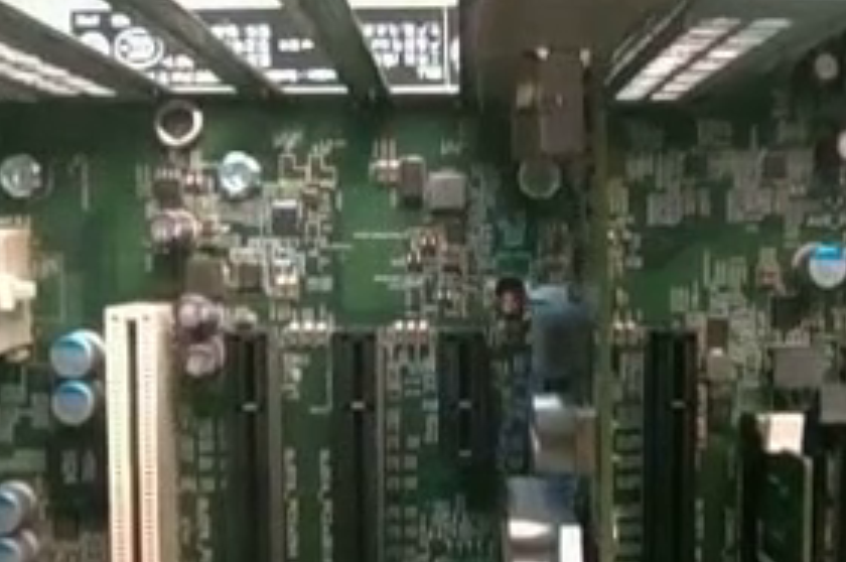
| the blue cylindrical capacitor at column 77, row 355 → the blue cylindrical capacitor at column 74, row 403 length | 0.9 cm |
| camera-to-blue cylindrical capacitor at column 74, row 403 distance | 23.2 cm |
